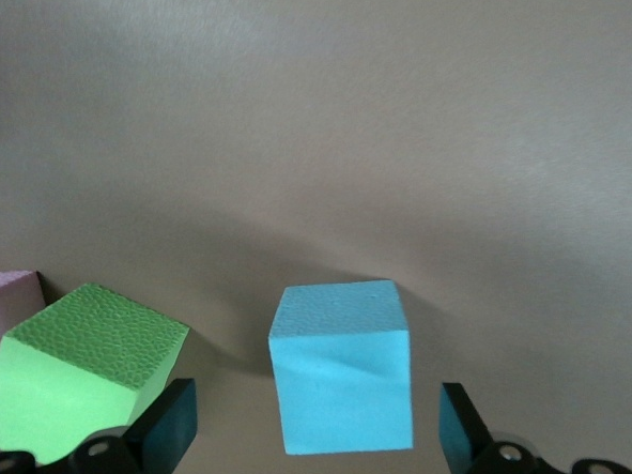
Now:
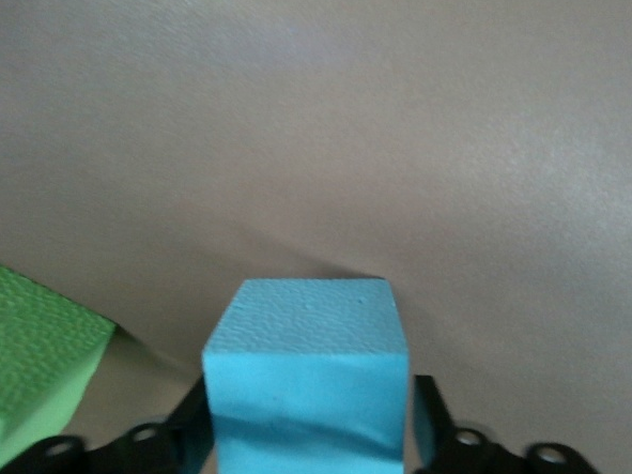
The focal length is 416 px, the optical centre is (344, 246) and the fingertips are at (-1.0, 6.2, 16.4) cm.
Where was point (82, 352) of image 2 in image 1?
[172, 348]
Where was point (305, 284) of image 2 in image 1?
[331, 287]
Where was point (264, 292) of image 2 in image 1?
[302, 295]
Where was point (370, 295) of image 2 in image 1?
[380, 292]
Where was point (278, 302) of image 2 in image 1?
[313, 301]
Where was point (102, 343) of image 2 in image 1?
[181, 341]
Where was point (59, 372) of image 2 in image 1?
[161, 362]
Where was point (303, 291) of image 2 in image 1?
[330, 293]
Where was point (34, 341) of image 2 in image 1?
[140, 341]
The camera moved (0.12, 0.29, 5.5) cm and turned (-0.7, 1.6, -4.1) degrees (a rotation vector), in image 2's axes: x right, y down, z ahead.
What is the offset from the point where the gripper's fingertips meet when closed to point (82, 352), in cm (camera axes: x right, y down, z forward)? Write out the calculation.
In image 1: (172, 348)
Lens distortion: small
Corrected for the turn = (172, 348) rotated by (0.7, -1.6, 4.1) degrees = (152, 331)
Parallax in x = 152 − 82 = 70 px
Pixels from centre = 152 − 344 = -192 px
Depth = (focal length × move right − pixels from centre × move ahead) / parallax = (416 × 0.12 − (-192) × 5.5) / 70 = (49.92 − (-1056)) / 70 = 1105.92 / 70 = 15.8 cm
Right of the camera = (x − centre x) × depth / focal length = (82 − 344) × 15.8 / 416 = -10.0 cm
Down from the camera = (y − centre y) × depth / focal length = (352 − 246) × 15.8 / 416 = 4.0 cm
Offset = (right, down, depth) − fingertips = (-10.0, 4.0, 15.8) − (-1.0, 6.2, 16.4) = (-9.0, -2.2, -0.6) cm
Between the fingers? no
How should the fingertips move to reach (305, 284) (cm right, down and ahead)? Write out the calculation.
In image 1: (331, 287)
Lens distortion: small
Corrected for the turn = (331, 287) rotated by (0.7, -1.6, 4.1) degrees = (317, 280)
Parallax in x = 317 − 305 = 12 px
Pixels from centre = 317 − 344 = -27 px
Depth = (focal length × move right − pixels from centre × move ahead) / parallax = (416 × 0.12 − (-27) × 5.5) / 12 = (49.92 − (-148.5)) / 12 = 198.42 / 12 = 16.5 cm
Right of the camera = (x − centre x) × depth / focal length = (305 − 344) × 16.5 / 416 = -1.5 cm
Down from the camera = (y − centre y) × depth / focal length = (284 − 246) × 16.5 / 416 = 1.5 cm
Offset = (right, down, depth) − fingertips = (-1.5, 1.5, 16.5) − (-1.0, 6.2, 16.4) = (-0.5, -4.7, 0.1) cm
Between the fingers? no
